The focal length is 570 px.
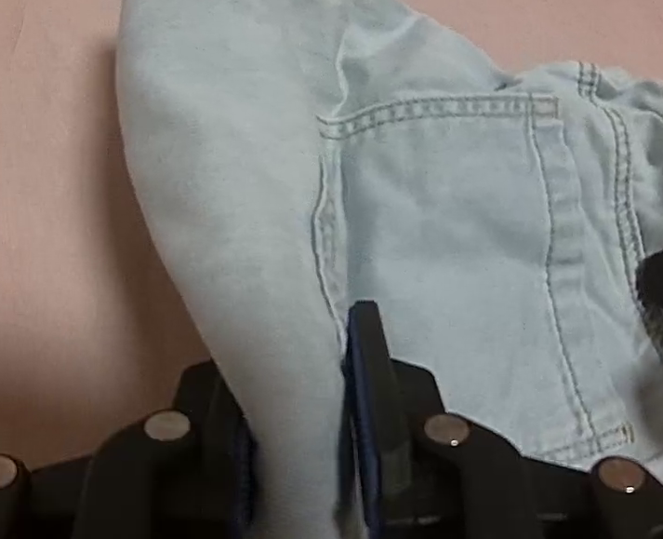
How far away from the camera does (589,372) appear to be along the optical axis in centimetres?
16.1

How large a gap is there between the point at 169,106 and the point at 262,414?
2.50 inches

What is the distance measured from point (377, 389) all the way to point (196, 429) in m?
0.029

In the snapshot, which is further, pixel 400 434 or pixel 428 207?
pixel 428 207

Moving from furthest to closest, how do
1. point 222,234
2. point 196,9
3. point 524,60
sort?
point 524,60 → point 196,9 → point 222,234

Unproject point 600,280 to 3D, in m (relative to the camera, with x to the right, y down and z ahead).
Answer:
(0.083, 0.006, 0.163)

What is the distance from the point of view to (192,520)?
0.231 ft

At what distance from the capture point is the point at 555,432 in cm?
15.8

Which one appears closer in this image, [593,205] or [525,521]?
[525,521]

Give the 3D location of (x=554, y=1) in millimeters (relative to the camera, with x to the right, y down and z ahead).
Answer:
(179, -204, 388)

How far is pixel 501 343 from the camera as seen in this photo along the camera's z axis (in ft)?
0.498

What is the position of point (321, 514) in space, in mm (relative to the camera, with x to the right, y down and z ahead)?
(-2, 42, 92)

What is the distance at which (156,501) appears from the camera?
69mm

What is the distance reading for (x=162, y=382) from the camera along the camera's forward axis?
0.174 m

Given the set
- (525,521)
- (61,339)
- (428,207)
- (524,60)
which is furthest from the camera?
(524,60)

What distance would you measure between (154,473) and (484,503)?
0.140 feet

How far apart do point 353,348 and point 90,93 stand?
0.166 metres

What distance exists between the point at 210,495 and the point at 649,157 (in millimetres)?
175

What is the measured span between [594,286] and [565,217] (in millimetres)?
24

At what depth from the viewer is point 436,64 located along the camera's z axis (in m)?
0.154

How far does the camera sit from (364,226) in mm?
141

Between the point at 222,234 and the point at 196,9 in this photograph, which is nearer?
the point at 222,234

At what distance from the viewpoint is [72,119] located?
19.8 centimetres
